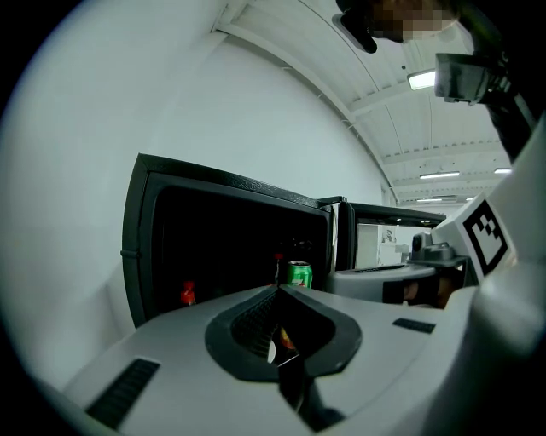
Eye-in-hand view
1. Tell me the distance from the viewpoint to the spot at <369, 288>.
9.0 cm
